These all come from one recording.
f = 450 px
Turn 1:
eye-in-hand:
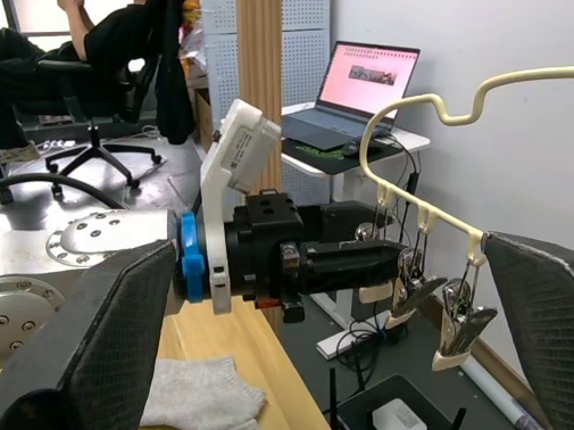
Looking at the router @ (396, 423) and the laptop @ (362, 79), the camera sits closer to the router.
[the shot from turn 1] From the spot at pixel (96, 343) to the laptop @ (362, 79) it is 1430 millimeters.
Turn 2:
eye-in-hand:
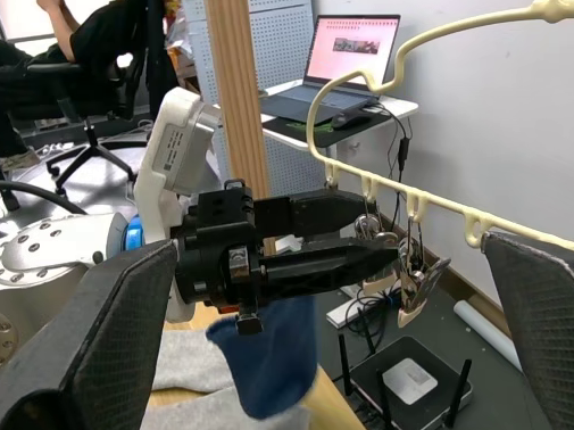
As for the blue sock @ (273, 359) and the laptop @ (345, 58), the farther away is the laptop.
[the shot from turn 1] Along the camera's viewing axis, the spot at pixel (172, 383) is 432 millimeters out.
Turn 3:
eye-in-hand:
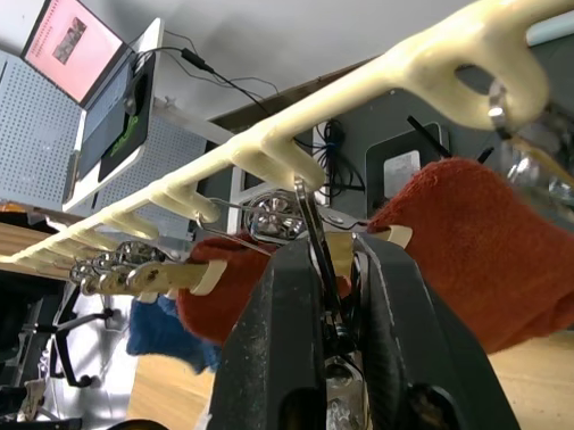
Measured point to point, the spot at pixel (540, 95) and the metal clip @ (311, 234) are 51 millimeters apart.
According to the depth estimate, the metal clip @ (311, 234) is 92 millimeters from the camera.
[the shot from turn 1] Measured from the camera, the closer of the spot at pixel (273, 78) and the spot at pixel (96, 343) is the spot at pixel (96, 343).
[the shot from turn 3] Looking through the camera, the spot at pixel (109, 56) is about 1214 millimeters away.
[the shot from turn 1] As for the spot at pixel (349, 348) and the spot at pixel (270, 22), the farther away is the spot at pixel (349, 348).
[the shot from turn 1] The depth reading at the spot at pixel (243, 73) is 473 millimeters.
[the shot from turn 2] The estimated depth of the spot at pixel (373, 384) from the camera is 1092 millimeters.
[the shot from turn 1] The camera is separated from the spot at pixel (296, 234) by 250 millimeters.
